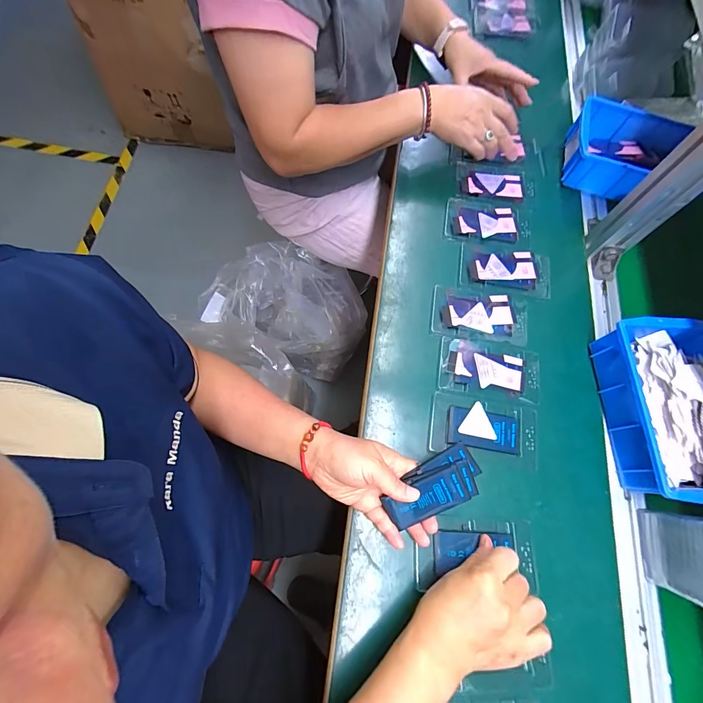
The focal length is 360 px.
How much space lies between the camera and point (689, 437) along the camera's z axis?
392mm

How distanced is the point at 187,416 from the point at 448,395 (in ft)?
0.972

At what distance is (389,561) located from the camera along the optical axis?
384 mm

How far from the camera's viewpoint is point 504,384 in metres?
0.452

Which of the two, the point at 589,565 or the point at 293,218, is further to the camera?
the point at 293,218

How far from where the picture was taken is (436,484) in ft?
1.210

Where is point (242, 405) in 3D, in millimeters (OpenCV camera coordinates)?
(-123, 61, 405)

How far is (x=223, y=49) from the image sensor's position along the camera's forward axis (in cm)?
42.7

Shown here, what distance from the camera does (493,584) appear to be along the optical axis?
320 mm

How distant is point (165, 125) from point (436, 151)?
1300 mm

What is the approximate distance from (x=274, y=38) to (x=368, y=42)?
181 millimetres

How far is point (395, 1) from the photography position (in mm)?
522

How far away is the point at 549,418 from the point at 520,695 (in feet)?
0.915

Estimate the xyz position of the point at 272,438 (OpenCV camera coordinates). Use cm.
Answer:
(-8.5, 9.4, 38.6)

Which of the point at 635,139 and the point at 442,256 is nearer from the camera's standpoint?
the point at 442,256

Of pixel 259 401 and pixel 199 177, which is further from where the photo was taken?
pixel 199 177

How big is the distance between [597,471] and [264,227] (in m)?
1.495

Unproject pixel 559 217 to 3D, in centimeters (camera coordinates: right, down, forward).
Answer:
(32.3, -20.8, 55.9)

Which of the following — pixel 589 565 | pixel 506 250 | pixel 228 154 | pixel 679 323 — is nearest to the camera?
pixel 589 565

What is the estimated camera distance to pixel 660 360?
0.424 meters

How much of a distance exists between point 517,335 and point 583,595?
0.296 meters

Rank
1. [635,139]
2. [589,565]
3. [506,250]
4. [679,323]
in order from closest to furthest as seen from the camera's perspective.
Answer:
[589,565], [679,323], [506,250], [635,139]

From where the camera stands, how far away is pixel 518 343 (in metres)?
0.472
